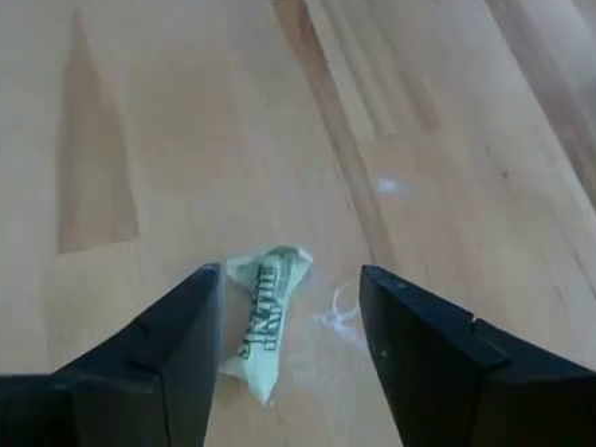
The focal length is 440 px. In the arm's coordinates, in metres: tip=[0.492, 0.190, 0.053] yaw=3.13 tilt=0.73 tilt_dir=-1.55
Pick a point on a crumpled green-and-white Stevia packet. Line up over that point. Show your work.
Crumpled green-and-white Stevia packet: at (262, 320)
Where the gripper would land: (286, 310)
Offset right in the image ≈ -0.009 m
Offset up in the image ≈ -0.004 m
Image right, in the arm's axes = (cos(yaw), sin(yaw)) = (cos(3.13), sin(3.13)) = (-1.000, 0.012)
Image up, in the arm's axes = (-sin(yaw), cos(yaw)) = (-0.012, -1.000)
Move = offset right · image right + offset up · image up = -0.009 · (-1.000, 0.012) + (-0.004) · (-0.012, -1.000) = (0.009, 0.004) m
New position = tip + move = (0.492, 0.190) + (0.009, 0.004) = (0.501, 0.194) m
Distance to move = √(0.009² + 0.004²) = 0.010 m
Already lined up (within 0.02 m)? 0.010 < 0.02, so yes
